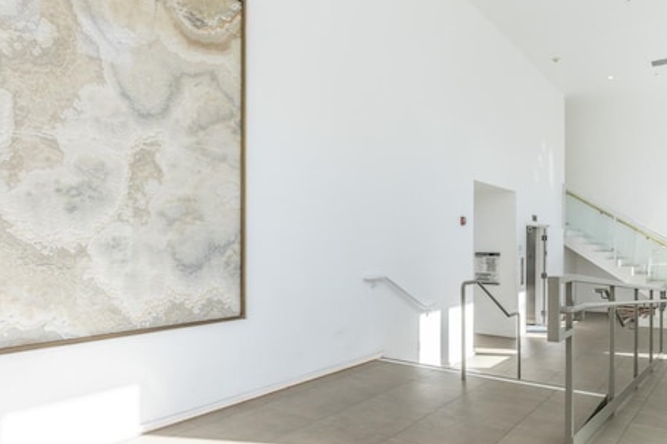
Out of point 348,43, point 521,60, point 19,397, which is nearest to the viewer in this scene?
point 19,397

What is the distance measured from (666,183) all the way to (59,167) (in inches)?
491

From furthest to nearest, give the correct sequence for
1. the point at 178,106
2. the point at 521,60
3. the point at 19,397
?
the point at 521,60
the point at 178,106
the point at 19,397

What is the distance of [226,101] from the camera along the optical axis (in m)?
3.93

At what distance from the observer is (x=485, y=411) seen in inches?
139

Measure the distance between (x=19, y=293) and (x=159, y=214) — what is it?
37.0 inches

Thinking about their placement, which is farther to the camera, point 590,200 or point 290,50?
point 590,200

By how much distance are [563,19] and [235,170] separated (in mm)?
6668

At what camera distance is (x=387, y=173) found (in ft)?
18.5

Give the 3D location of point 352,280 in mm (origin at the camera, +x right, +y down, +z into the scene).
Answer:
(209, 616, 5064)

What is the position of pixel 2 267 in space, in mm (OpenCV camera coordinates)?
(-1766, 252, 2818)

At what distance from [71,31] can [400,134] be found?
365 centimetres

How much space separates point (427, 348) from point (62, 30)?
4946 mm

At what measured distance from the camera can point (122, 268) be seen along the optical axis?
330 centimetres

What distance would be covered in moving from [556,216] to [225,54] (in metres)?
9.21

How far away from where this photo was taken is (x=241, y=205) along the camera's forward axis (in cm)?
399

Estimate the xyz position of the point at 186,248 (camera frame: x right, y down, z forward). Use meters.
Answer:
(-1.04, 0.20, 3.64)

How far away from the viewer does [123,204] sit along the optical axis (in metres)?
3.32

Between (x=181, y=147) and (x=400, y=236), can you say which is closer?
(x=181, y=147)

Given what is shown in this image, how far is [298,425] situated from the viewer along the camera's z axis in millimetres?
3381

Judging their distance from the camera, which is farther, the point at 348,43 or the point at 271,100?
the point at 348,43

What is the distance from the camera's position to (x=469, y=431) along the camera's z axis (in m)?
3.16

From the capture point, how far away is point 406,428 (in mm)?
3269
